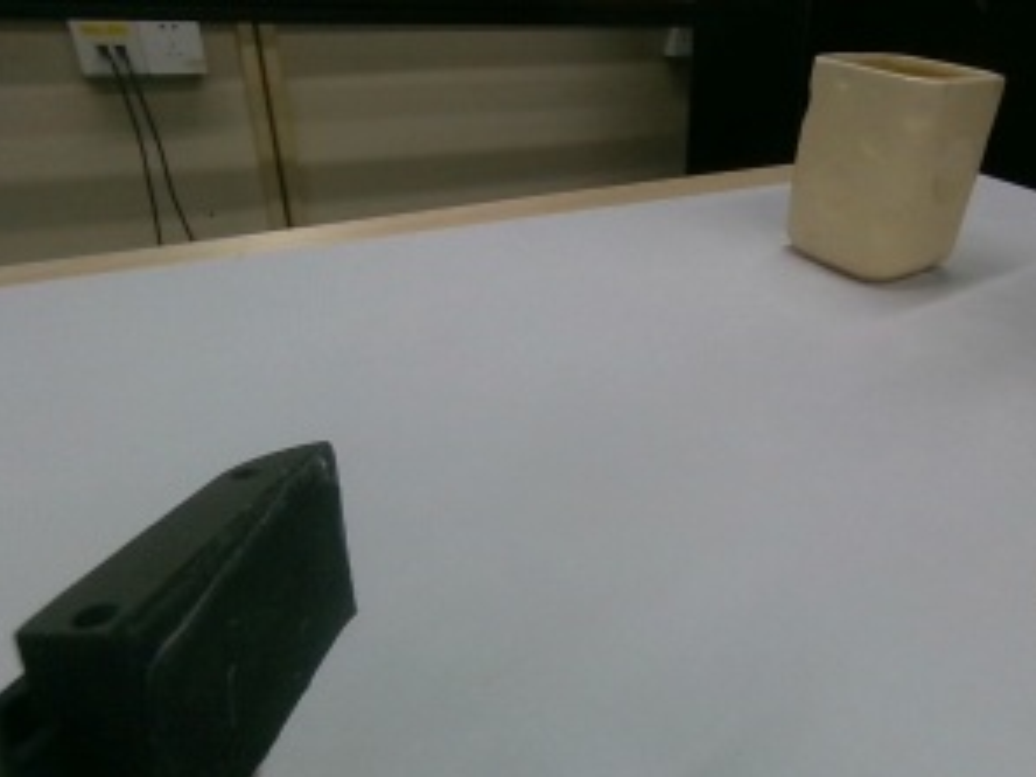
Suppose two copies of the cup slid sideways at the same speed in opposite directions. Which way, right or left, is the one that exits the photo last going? Left
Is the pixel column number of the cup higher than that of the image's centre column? Yes
